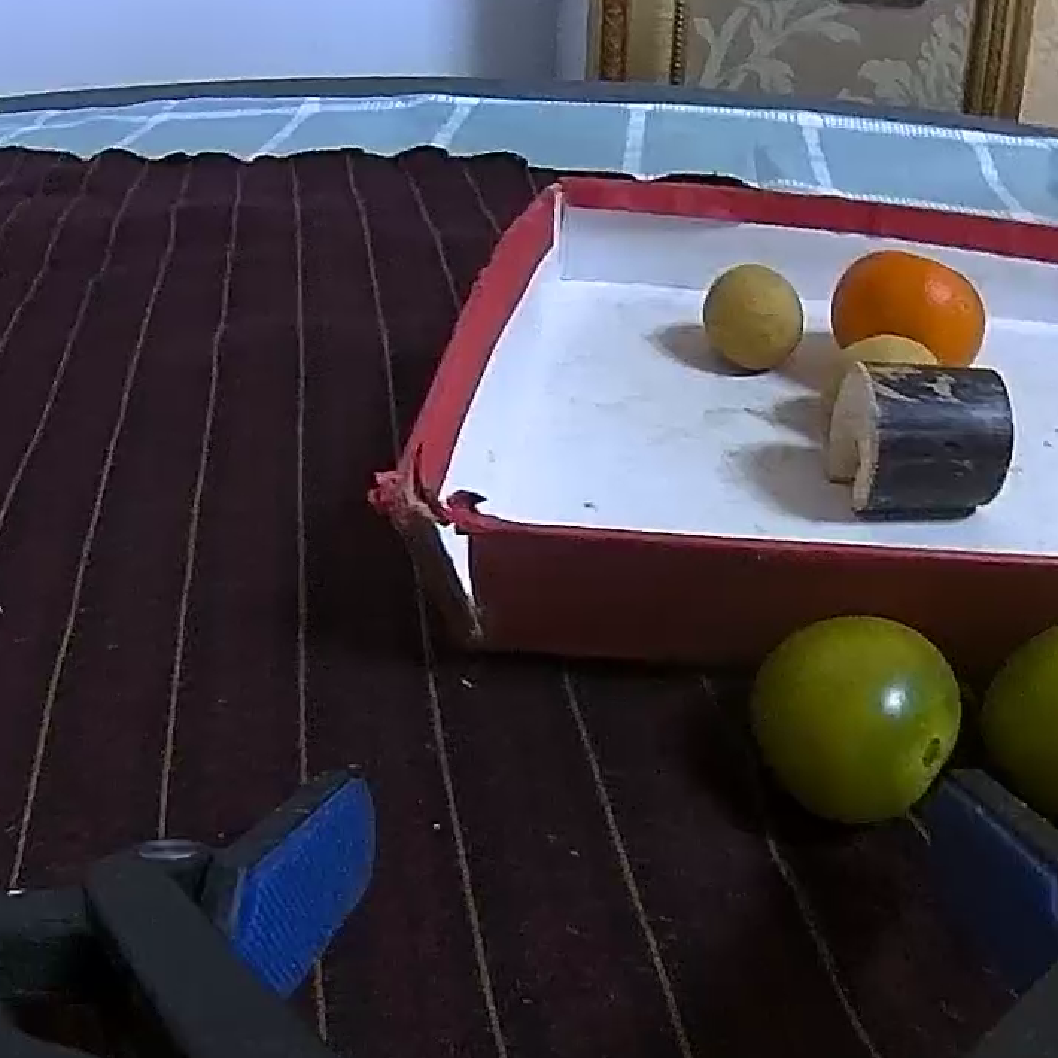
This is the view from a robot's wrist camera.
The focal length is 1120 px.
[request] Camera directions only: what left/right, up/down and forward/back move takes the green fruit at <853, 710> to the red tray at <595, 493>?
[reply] 1.7 inches left; 1.4 inches up; 3.3 inches forward
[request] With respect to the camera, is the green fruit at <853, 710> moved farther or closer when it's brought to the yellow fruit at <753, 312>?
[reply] farther
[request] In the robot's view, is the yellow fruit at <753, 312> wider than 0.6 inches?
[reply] yes
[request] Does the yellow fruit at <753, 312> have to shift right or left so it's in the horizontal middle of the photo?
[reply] left
